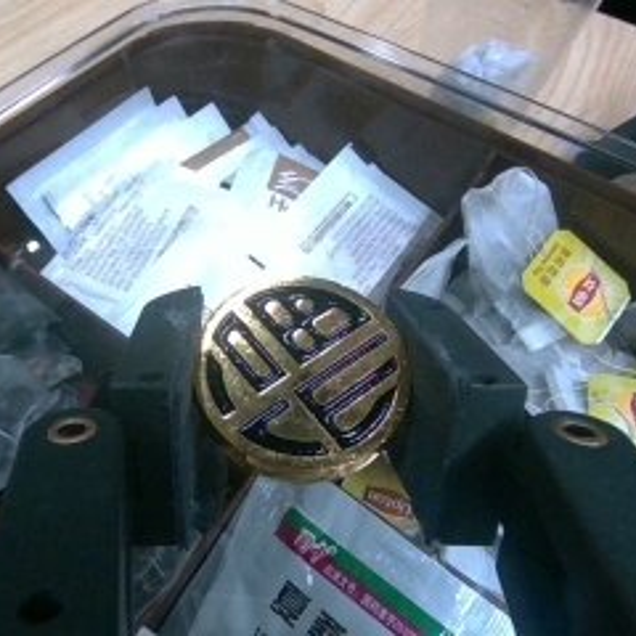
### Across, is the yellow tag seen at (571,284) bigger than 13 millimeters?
Yes

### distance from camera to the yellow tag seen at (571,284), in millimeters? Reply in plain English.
The range from the camera to the yellow tag seen at (571,284) is 178 millimeters.

